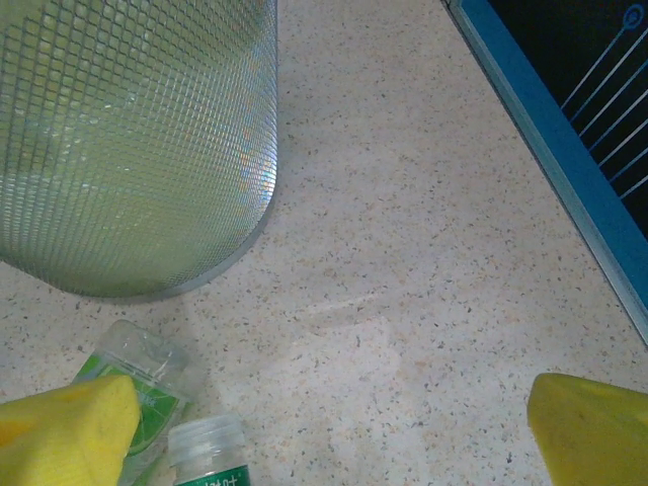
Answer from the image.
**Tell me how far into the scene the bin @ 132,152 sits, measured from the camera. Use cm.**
15.7 cm

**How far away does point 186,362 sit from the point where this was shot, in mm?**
233 mm

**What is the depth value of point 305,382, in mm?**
265 mm

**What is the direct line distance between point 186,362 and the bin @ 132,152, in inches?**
5.2 in

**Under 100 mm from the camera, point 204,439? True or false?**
false

